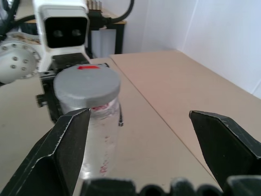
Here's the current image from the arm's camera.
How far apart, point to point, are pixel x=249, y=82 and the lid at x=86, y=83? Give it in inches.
24.5

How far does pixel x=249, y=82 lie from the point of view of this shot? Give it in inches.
21.8

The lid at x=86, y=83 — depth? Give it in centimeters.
12.5

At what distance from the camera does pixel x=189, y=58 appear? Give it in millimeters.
813

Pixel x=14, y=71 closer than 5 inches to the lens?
no

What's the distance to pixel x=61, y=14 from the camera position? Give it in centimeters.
14.5

